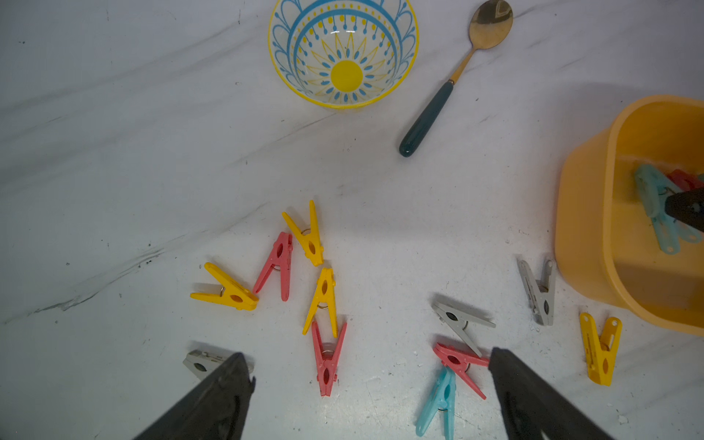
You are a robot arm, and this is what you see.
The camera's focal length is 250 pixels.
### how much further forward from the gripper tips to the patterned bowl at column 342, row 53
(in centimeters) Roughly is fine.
22 cm

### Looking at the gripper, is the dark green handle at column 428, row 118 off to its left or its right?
Right

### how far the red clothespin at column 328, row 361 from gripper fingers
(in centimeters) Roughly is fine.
13 cm

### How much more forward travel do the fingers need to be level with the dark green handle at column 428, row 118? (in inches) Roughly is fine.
7 in

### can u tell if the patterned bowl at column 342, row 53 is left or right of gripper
Left

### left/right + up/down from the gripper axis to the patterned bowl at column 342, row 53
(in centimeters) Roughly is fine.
2 cm left, 12 cm up

